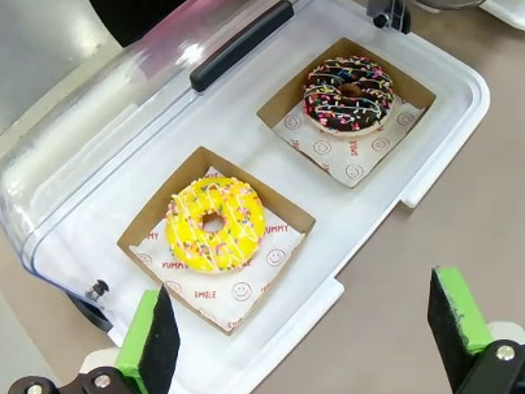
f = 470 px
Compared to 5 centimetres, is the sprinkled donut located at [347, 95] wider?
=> yep
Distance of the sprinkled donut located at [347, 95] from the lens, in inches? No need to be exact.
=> about 19 inches
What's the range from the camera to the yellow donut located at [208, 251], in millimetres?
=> about 410 millimetres
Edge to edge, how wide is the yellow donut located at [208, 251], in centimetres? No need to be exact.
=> about 9 centimetres
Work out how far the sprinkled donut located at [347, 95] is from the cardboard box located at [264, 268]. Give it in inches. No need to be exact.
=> about 7 inches
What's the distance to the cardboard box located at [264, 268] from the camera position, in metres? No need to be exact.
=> about 0.43 metres
